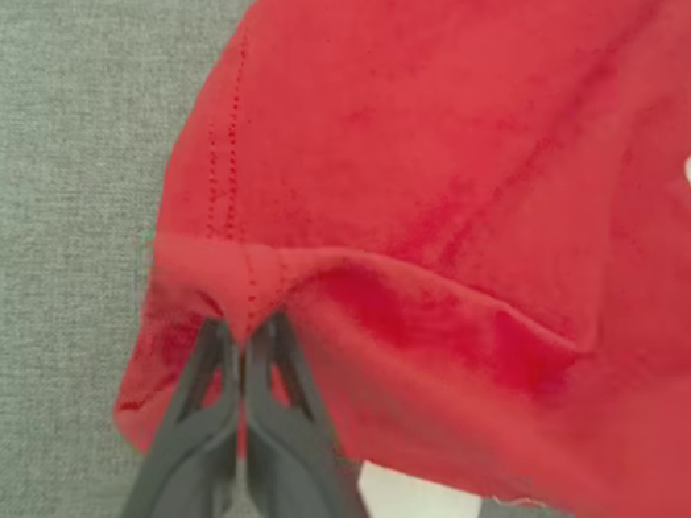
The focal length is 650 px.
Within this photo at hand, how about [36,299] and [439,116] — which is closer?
[36,299]

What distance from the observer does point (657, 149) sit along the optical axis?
174 millimetres

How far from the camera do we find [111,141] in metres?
0.154

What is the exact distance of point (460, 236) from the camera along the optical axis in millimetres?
158

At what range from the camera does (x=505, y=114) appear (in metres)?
0.169

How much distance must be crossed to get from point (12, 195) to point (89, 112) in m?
0.028

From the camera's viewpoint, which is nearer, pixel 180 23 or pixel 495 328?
pixel 495 328

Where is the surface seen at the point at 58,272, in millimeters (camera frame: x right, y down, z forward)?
(-67, 3, 143)

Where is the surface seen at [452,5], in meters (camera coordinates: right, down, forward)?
(0.027, -0.065, 0.170)

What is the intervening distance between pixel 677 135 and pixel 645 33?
0.027m

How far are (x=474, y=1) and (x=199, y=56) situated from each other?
0.236ft

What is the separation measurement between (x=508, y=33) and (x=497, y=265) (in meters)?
0.063

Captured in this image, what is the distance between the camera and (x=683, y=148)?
17.6 cm

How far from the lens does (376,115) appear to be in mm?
160

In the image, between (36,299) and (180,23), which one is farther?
(180,23)

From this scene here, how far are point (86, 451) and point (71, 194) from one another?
0.061 m

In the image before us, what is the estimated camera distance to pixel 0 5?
16.0cm

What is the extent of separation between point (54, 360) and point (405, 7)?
120 millimetres

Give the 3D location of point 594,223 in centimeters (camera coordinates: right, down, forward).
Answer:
(5.8, -0.8, 16.4)

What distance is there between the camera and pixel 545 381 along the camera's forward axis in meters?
0.153

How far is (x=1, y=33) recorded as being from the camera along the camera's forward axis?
158mm
